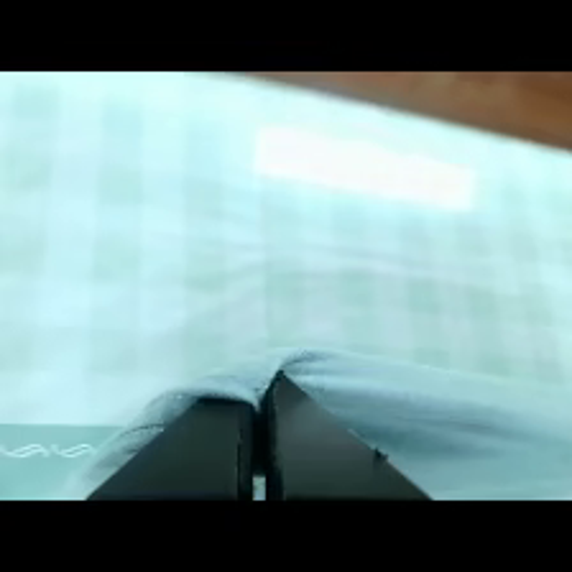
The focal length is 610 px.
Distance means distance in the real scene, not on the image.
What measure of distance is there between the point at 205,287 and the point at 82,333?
4.53 inches

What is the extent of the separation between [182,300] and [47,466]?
0.569 feet

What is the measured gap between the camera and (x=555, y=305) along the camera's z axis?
699 mm

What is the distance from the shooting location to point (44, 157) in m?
0.531

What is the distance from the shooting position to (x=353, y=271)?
2.015 ft

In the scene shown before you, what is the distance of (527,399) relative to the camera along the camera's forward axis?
2.084 ft

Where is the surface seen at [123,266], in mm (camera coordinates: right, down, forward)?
(-122, -25, 526)

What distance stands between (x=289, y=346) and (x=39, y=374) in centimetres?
21.4

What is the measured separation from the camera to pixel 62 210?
0.520 m

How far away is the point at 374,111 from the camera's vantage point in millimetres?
700

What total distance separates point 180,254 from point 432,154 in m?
0.338

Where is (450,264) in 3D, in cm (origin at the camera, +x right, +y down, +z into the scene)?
(19.8, -3.4, 66.1)

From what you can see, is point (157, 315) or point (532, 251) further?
point (532, 251)

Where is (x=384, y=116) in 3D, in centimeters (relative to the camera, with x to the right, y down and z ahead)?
(13.5, -20.6, 70.2)

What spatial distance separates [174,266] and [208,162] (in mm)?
117

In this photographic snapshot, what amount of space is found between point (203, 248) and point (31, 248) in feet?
0.482

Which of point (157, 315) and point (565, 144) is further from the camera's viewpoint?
point (565, 144)

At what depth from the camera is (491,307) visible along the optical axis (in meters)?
0.662

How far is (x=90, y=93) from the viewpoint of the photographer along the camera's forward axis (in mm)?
572

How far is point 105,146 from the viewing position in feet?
1.833
